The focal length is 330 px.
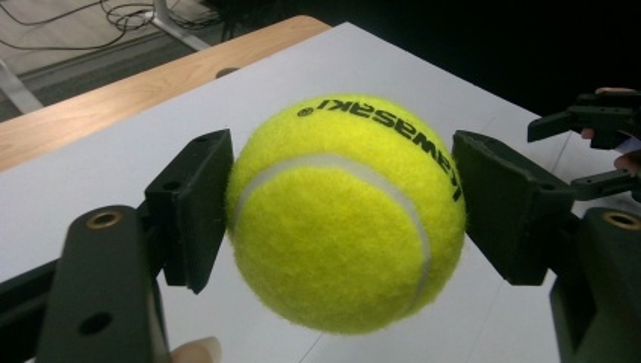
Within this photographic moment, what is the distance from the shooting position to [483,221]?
0.303 ft

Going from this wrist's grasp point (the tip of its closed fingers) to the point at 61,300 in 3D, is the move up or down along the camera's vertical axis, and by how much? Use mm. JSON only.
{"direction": "down", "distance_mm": 24}

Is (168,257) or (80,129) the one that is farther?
(80,129)

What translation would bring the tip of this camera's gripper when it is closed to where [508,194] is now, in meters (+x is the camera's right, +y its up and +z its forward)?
(0.042, -0.008, -0.026)

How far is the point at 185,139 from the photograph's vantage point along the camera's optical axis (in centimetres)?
34.6

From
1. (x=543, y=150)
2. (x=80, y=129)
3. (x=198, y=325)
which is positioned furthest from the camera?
(x=543, y=150)

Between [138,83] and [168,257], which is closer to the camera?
[168,257]

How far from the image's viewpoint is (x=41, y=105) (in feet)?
4.141

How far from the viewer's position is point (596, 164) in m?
0.421

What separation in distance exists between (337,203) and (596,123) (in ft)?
1.221

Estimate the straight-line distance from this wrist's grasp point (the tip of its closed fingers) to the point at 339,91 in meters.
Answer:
0.358

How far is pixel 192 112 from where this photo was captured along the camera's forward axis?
37.7 centimetres

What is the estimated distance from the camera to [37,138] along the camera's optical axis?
35.1cm

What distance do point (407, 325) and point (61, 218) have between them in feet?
0.961

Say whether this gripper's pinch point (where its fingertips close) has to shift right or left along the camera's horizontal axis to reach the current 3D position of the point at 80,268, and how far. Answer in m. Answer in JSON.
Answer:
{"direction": "left", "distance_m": 0.048}

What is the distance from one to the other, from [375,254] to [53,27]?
2.312m

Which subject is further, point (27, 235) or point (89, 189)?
point (89, 189)

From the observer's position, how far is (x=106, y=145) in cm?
32.7

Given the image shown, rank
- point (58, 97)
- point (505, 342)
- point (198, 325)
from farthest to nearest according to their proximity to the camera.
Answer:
point (58, 97) → point (505, 342) → point (198, 325)

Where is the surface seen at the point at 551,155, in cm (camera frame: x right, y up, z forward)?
(29.7, 3.5, 42.0)

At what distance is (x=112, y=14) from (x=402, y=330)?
91.80 inches

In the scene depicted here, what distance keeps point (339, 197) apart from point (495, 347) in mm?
253

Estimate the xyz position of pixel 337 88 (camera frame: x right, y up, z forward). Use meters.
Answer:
(0.024, 0.128, 0.450)

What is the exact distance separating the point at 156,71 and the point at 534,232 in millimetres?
501

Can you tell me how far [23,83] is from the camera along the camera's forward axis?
4.369ft

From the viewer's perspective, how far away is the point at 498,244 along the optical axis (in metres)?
0.086

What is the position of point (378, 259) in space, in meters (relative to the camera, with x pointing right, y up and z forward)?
(0.013, -0.018, 0.074)
